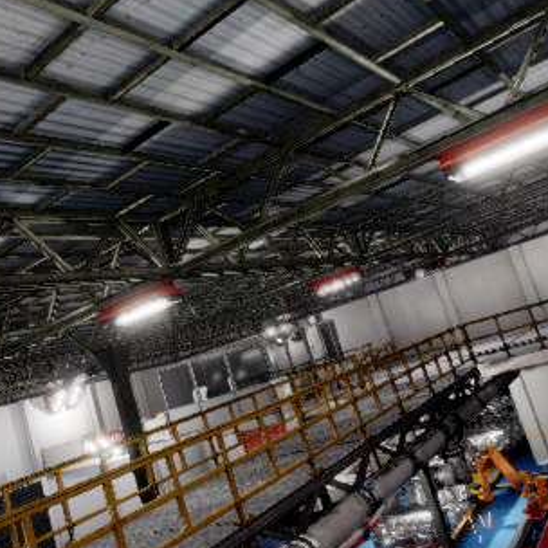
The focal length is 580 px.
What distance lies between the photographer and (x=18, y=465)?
29776 millimetres

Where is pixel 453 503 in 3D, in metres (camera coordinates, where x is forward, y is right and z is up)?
(17.34, 5.31, -6.82)

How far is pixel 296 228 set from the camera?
13.9 metres

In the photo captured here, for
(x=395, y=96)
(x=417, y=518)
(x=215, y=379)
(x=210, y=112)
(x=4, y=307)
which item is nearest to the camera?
(x=210, y=112)

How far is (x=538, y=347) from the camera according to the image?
17824 mm

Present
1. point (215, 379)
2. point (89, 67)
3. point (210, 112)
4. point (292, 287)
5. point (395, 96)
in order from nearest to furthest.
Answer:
1. point (89, 67)
2. point (210, 112)
3. point (395, 96)
4. point (292, 287)
5. point (215, 379)

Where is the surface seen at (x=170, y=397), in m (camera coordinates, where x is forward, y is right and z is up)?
(39.53, -7.15, -8.44)

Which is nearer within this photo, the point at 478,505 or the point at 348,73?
the point at 348,73

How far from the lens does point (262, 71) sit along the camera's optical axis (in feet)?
20.5

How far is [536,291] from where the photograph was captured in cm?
2790

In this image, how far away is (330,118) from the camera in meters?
8.05

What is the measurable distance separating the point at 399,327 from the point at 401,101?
80.5 ft

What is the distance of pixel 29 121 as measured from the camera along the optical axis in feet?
18.6

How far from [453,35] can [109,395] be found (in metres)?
33.0

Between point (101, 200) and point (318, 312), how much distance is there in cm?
2655

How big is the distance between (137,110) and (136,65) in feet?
2.46

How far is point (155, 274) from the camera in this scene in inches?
375

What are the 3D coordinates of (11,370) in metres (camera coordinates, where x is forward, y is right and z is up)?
(25.93, -11.88, -4.34)

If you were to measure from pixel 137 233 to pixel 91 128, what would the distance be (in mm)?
4026

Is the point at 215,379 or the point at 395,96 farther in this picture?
the point at 215,379

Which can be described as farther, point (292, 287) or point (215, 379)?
point (215, 379)

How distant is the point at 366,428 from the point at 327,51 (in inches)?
341

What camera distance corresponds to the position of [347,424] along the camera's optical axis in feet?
45.7
